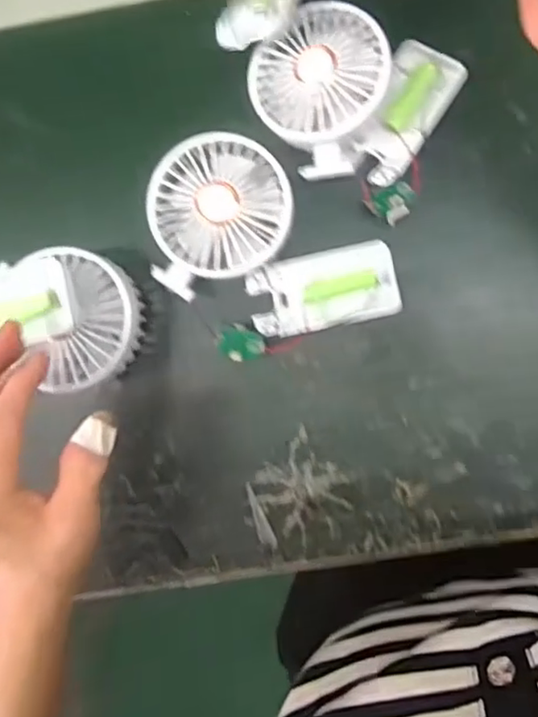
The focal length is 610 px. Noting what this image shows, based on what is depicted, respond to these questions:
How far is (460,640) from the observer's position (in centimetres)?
28.6

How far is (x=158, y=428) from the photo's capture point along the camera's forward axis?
42.6 centimetres

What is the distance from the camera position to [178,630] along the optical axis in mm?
611

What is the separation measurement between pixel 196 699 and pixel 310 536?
28.8cm

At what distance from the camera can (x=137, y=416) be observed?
1.397 ft

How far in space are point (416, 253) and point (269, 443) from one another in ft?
0.516

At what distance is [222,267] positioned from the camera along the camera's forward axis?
0.372 meters

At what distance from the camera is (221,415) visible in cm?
42.1

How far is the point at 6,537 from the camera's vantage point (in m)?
0.312

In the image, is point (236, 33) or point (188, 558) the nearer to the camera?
point (236, 33)

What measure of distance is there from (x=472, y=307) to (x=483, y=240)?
44mm

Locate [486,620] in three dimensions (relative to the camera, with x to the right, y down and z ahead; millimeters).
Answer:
(101, 119, 288)

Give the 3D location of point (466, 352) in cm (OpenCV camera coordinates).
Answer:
(12.9, -0.5, 39.0)

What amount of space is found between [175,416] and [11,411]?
0.421 ft

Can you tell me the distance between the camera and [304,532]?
41.1 cm

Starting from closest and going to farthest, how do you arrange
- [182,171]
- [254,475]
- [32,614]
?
[32,614]
[182,171]
[254,475]

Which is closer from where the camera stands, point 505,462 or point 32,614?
point 32,614

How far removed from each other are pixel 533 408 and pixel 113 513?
0.921 ft

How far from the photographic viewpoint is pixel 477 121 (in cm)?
37.6

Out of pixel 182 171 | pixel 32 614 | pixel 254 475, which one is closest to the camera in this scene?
pixel 32 614

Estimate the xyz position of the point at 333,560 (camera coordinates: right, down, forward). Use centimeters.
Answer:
(4.3, 12.8, 41.0)

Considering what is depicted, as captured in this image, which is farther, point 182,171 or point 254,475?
point 254,475

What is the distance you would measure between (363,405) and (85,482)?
0.177 m
